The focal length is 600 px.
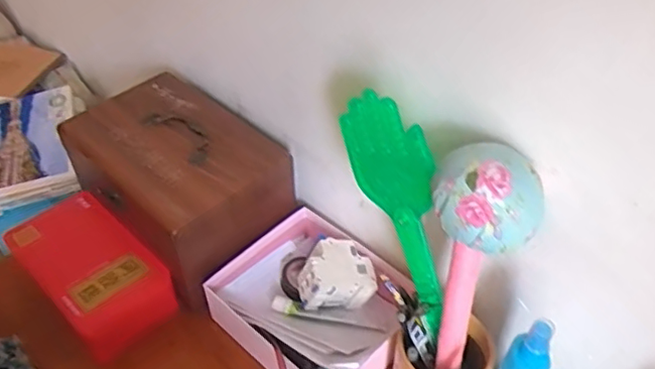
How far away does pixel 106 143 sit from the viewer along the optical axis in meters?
0.715

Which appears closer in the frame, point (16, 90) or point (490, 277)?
point (490, 277)

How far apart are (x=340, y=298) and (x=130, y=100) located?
37.7 cm

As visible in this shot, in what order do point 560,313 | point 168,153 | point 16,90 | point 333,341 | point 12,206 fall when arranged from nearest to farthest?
1. point 560,313
2. point 333,341
3. point 168,153
4. point 12,206
5. point 16,90

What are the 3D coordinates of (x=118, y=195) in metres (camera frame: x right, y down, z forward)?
(-0.246, 0.012, 0.702)

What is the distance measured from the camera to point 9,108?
1.028 metres

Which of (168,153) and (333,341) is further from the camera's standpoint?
(168,153)

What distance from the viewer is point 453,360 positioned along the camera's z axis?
0.571 metres

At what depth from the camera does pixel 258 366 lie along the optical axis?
690 millimetres

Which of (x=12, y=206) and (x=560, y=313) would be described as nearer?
(x=560, y=313)

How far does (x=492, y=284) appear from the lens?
0.590m

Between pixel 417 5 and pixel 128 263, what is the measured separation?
17.41 inches

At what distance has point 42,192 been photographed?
0.925 meters

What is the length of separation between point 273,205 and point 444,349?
273 mm

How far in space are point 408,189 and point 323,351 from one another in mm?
215

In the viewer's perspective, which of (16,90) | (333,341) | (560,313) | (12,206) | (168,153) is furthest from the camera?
(16,90)

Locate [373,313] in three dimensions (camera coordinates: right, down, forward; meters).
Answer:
(0.056, 0.158, 0.730)

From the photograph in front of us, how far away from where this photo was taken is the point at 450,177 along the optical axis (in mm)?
445

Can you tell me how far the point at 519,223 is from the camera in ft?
1.429

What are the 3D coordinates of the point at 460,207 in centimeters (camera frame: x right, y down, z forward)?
(9.8, 1.7, 43.9)

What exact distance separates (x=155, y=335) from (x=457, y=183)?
0.443 meters

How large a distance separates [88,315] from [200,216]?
0.176 metres

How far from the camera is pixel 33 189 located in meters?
0.921
